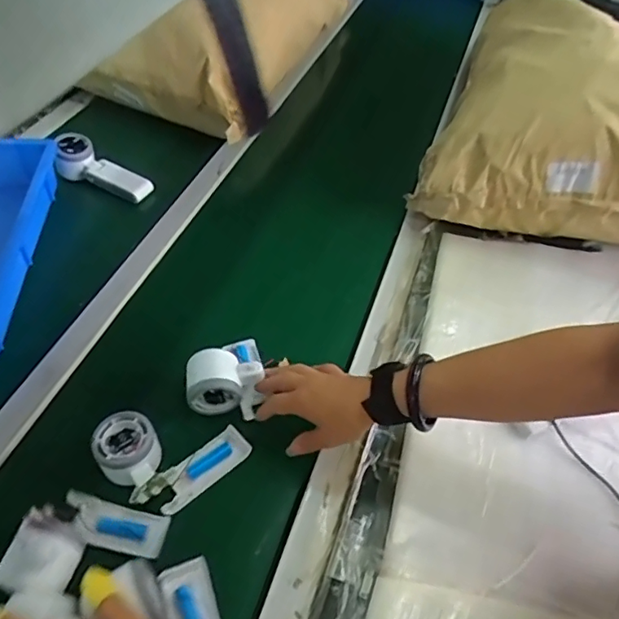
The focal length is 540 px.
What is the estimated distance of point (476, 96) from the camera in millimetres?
835

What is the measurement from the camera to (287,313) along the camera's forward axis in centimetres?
106.9

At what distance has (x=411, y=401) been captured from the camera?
0.49 metres

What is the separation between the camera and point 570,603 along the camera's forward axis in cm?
47.2

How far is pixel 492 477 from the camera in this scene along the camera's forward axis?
55.0 centimetres

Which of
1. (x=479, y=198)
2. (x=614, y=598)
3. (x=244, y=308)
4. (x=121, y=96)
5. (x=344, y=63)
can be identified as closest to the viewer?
(x=614, y=598)

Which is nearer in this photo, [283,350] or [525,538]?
[525,538]

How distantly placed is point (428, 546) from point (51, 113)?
3.161 feet

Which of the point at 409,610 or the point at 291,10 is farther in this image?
the point at 291,10

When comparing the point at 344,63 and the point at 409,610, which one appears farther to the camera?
the point at 344,63

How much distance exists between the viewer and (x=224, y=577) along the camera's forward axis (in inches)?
29.49

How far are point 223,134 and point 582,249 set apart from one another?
1.912 ft

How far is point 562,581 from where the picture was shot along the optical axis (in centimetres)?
48.4

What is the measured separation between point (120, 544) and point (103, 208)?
530 millimetres

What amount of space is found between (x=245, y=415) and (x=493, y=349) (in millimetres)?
272

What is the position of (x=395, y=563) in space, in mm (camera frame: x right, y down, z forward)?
(79, 233, 494)

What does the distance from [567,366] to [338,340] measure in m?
0.67

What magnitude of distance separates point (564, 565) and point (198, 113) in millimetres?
801

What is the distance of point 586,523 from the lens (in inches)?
20.34

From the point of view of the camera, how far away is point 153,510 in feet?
1.71

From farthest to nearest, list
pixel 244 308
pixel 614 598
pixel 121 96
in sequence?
pixel 244 308, pixel 121 96, pixel 614 598

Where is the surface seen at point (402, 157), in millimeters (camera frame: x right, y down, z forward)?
(217, -354, 1252)

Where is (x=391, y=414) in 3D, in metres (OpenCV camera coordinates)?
(0.074, 0.094, 0.485)
